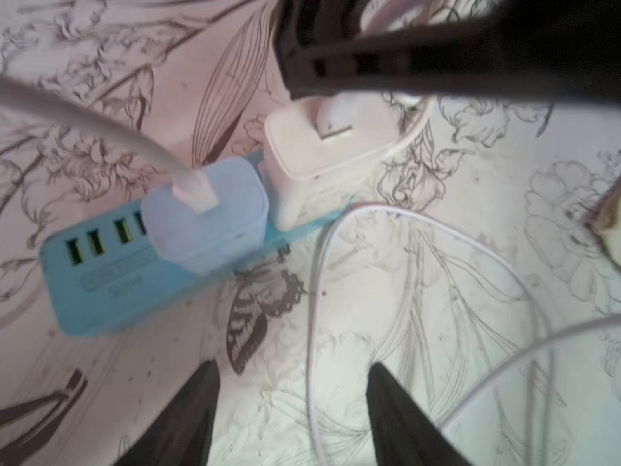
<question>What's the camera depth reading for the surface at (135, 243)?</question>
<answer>The camera sees the surface at (135, 243) at a depth of 12 cm.</answer>
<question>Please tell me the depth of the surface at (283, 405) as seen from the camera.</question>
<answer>The estimated depth of the surface at (283, 405) from the camera is 15 cm.</answer>
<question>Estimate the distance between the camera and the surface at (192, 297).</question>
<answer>The camera is separated from the surface at (192, 297) by 15 cm.</answer>
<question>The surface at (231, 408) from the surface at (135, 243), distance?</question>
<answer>As the crow flies, the surface at (231, 408) to the surface at (135, 243) is 10 cm.</answer>
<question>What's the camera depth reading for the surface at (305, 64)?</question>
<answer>In this image, the depth of the surface at (305, 64) is roughly 7 cm.</answer>
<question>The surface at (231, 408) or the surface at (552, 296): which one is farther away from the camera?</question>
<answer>Of the surface at (231, 408) and the surface at (552, 296), the one with the larger depth is the surface at (552, 296).</answer>
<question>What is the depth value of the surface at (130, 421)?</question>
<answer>Looking through the camera, the surface at (130, 421) is about 13 cm away.</answer>
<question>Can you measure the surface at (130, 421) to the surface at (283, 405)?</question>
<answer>Taking depth into account, the surface at (130, 421) and the surface at (283, 405) are 8 cm apart.</answer>
